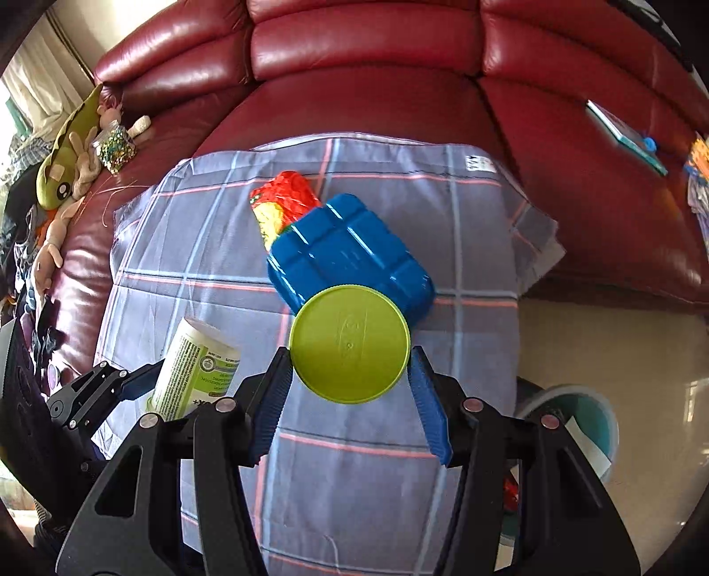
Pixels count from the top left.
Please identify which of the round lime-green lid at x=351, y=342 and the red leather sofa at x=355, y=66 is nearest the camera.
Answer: round lime-green lid
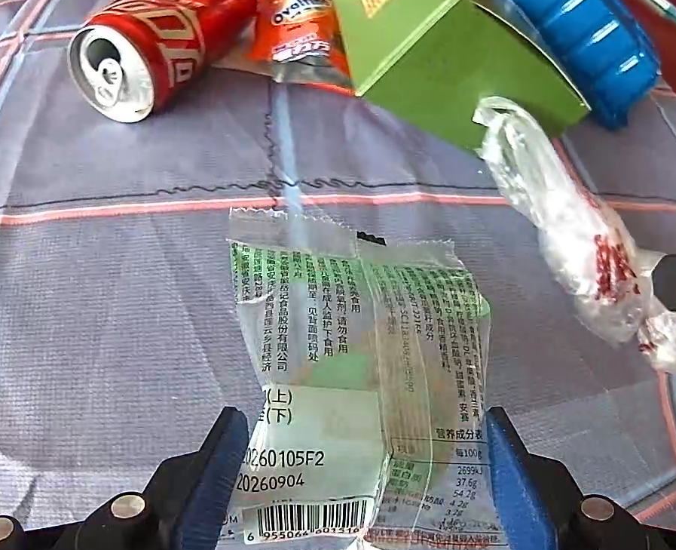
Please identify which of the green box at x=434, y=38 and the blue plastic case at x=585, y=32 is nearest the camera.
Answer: green box
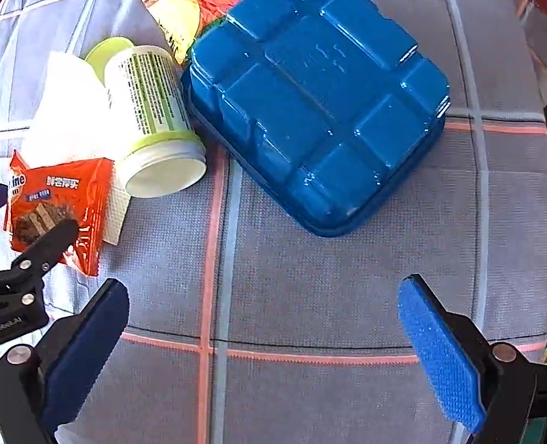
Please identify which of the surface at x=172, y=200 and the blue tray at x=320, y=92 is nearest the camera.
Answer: blue tray at x=320, y=92
